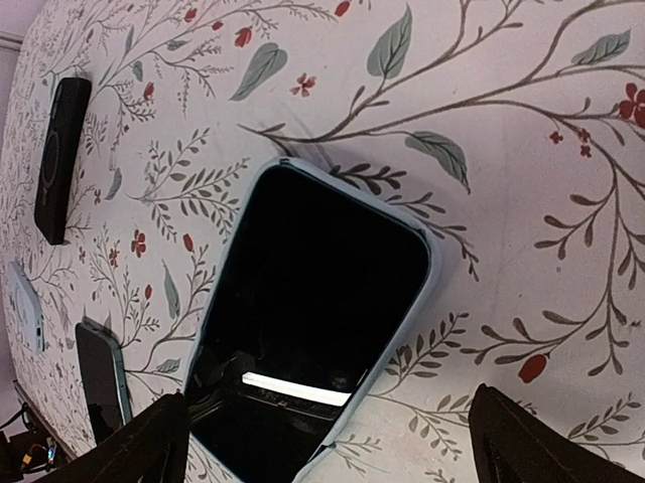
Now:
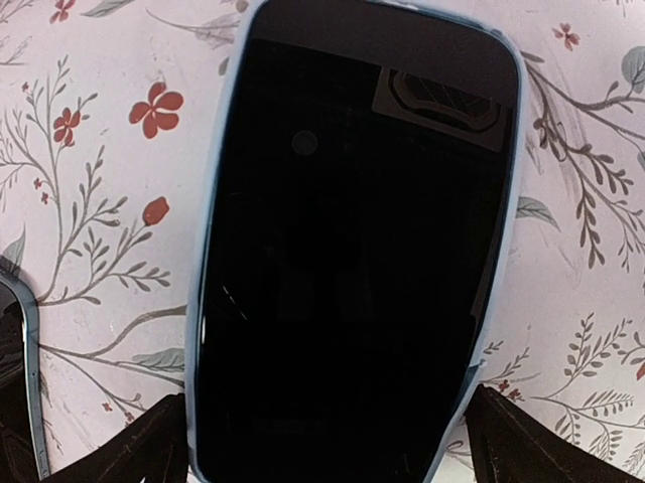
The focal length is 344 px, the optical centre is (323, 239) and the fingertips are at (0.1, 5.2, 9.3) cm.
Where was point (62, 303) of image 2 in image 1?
[129, 345]
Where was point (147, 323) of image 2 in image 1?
[157, 347]
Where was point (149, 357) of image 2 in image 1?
[161, 366]
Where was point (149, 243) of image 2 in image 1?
[149, 307]
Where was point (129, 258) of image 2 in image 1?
[145, 316]
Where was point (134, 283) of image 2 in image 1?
[149, 328]
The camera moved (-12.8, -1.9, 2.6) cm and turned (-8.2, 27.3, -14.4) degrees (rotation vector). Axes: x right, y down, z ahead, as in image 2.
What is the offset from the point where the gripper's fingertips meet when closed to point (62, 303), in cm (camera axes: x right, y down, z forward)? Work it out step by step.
Same point in image 1: (129, 345)
Lens distortion: too large to triangulate
Depth by eye ~ 9.2 cm
Right of the camera ~ -8.9 cm
Down from the camera ~ 2.2 cm
From the fingertips = (right, down, depth) - fingertips = (-8.9, 2.2, 9.2) - (0.1, 5.2, 9.3) = (-9.0, -3.0, -0.1) cm
Would closing now pinch that exact spot? no
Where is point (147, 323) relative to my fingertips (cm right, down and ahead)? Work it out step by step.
Same point in image 1: (157, 347)
Lens distortion: too large to triangulate
Depth by eye ~ 9.2 cm
Right of the camera ~ -5.3 cm
Down from the camera ~ 2.5 cm
From the fingertips = (right, down, depth) - fingertips = (-5.3, 2.5, 9.2) - (0.1, 5.2, 9.3) = (-5.4, -2.7, -0.1) cm
Would closing now pinch that exact spot? no
